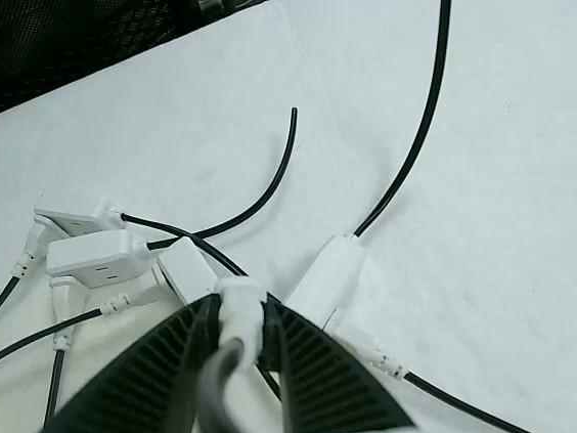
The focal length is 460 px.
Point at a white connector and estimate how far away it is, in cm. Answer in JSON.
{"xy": [102, 258], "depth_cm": 24.4}
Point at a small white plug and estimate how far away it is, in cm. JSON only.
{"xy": [243, 330], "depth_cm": 12.6}
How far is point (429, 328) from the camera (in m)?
0.210
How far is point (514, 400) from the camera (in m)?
0.188
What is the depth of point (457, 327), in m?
0.207
